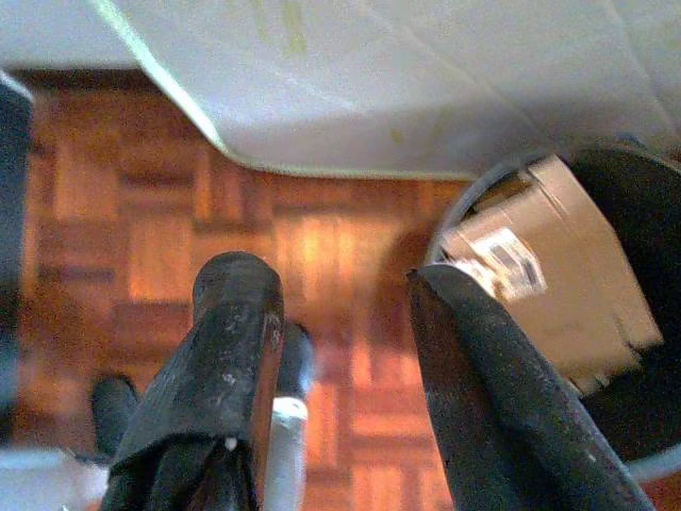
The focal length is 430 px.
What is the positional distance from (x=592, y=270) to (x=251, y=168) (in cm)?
47.8

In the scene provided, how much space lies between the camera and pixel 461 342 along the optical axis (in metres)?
0.07

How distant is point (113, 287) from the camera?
65.7 cm

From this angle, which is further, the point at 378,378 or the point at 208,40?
the point at 378,378

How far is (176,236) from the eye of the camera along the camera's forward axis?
661mm

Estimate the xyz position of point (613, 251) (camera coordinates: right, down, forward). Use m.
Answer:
(0.260, 0.001, 0.408)

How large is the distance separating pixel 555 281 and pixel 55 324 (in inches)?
27.14

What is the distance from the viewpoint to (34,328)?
2.118 ft

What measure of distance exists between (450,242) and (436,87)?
0.14 m

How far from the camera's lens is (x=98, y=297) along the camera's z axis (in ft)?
2.15

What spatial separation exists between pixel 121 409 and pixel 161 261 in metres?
0.22

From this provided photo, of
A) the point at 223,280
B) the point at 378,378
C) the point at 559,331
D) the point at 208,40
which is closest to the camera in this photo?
the point at 223,280

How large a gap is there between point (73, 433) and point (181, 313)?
0.24 meters

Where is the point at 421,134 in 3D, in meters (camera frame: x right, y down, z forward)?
(0.092, -0.131, 0.487)

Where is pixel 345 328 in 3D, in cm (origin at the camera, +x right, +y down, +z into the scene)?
(0.7, 11.9, 66.0)

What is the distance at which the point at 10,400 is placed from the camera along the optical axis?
63.5 centimetres

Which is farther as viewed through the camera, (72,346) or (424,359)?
(72,346)

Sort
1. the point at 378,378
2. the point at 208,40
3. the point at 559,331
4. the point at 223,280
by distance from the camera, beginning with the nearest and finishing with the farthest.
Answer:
the point at 223,280
the point at 208,40
the point at 559,331
the point at 378,378

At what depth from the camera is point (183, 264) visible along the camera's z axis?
66.1 centimetres

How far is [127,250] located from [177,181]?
131 mm

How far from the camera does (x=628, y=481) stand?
5.4 centimetres

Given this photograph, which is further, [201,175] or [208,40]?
[201,175]

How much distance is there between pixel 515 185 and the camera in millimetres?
417
